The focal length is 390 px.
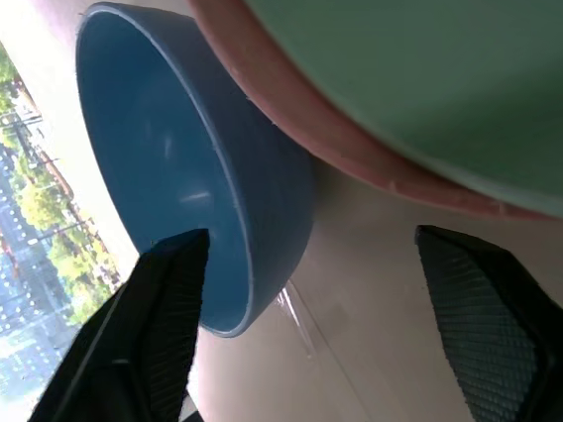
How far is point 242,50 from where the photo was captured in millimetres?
91

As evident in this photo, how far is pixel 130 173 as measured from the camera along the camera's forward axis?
206 millimetres

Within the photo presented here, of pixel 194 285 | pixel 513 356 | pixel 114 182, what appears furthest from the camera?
pixel 114 182

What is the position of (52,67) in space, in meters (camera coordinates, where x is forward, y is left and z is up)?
(0.441, 0.265, 0.166)

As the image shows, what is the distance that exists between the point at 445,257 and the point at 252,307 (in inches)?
2.47

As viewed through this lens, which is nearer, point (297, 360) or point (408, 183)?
point (408, 183)

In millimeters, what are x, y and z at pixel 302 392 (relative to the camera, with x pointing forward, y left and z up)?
(259, -14, -121)

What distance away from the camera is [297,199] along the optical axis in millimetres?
128

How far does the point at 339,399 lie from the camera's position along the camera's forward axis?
8.97 inches

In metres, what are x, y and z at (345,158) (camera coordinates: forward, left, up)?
(0.081, -0.013, 0.011)

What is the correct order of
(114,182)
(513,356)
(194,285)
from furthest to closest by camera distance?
1. (114,182)
2. (194,285)
3. (513,356)

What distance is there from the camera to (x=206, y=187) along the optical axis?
0.213 metres

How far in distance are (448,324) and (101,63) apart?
0.508 feet

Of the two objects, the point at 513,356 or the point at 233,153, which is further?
the point at 233,153

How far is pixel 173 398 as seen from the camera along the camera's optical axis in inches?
2.92

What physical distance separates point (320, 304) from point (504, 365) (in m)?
0.141

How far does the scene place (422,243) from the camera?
9.7cm

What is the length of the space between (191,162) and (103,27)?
8.9 centimetres

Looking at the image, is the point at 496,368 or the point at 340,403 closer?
the point at 496,368

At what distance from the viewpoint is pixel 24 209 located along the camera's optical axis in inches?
36.47

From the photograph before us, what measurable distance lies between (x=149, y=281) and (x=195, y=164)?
14.6cm

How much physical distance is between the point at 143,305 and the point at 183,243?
24 millimetres

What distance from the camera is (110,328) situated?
63mm
